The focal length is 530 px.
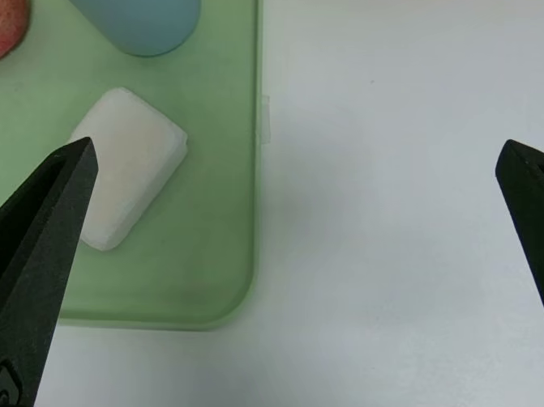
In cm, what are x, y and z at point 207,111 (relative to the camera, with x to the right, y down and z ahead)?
(-4.1, -5.8, 32.7)

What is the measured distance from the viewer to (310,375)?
0.972 feet

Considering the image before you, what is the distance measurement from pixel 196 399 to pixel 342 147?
0.168 m

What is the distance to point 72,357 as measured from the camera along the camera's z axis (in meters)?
0.313

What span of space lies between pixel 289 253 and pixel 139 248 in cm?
9.1

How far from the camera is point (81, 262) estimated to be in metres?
0.320

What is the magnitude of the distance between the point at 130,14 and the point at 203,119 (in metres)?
0.078

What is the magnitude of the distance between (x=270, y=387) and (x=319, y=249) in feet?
0.269

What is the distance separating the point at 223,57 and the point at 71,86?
0.103 metres

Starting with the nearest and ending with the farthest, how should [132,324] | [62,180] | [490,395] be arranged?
[62,180]
[490,395]
[132,324]

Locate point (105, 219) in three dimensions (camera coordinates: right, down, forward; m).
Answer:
(-0.095, 0.009, 0.295)

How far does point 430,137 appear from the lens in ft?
1.020

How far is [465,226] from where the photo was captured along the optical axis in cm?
30.0

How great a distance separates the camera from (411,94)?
317 mm

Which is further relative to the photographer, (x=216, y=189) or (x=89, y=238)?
(x=216, y=189)

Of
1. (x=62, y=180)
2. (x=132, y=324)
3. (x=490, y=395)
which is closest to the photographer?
(x=62, y=180)

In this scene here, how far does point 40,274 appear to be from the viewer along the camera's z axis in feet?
0.286

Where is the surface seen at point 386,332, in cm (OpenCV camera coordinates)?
(6.2, 7.1, 29.5)

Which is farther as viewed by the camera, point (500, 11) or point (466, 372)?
point (500, 11)

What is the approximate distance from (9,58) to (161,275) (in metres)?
0.187

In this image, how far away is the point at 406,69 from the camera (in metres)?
0.320

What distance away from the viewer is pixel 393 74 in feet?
1.050

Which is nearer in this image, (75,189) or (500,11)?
(75,189)
